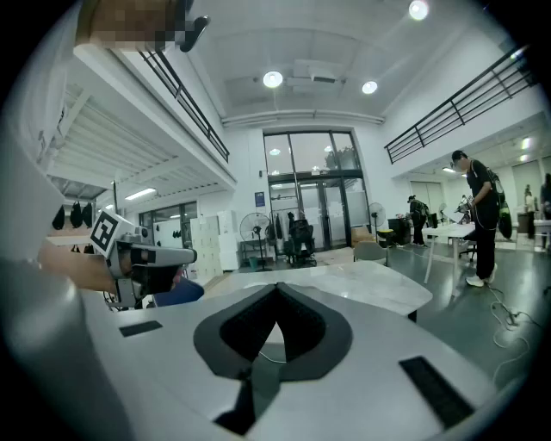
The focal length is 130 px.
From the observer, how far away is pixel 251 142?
12.967 feet

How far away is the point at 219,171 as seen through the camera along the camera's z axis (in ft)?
9.03

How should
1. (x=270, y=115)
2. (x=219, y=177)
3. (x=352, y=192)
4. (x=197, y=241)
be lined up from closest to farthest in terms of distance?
1. (x=219, y=177)
2. (x=197, y=241)
3. (x=270, y=115)
4. (x=352, y=192)

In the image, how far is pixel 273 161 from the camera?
4.16 meters

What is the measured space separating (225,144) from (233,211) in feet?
7.91

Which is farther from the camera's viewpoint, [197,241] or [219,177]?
[197,241]

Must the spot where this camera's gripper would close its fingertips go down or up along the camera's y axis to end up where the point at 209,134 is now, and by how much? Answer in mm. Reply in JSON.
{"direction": "up", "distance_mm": 2099}

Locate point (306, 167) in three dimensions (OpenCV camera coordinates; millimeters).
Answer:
(974, -1781, 4202)

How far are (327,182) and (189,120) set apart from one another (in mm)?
4129

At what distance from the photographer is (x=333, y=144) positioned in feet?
14.02

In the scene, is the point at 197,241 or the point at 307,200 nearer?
the point at 197,241

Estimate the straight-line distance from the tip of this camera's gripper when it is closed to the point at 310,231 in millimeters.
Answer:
2703

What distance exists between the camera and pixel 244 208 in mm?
3818

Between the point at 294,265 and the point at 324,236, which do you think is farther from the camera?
the point at 324,236

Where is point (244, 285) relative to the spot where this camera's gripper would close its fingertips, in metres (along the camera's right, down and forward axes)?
(-0.207, 0.380, 0.681)

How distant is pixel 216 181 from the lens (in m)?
2.99

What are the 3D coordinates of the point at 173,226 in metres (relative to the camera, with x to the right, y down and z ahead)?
(-3.664, 0.226, 3.862)

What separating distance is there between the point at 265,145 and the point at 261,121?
2.751ft

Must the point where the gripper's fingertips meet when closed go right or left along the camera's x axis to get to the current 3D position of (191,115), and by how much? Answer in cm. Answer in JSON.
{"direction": "left", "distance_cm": 167.0}

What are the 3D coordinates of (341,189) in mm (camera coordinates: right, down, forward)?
(2216, -1064, 4185)

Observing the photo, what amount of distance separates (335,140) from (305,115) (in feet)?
4.88

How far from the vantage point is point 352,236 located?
383.2 centimetres

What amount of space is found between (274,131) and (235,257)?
438.3 centimetres

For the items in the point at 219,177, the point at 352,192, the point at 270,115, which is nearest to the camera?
the point at 219,177

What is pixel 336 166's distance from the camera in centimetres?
424.6

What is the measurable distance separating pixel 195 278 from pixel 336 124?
22.900 ft

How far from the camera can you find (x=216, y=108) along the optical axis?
3034mm
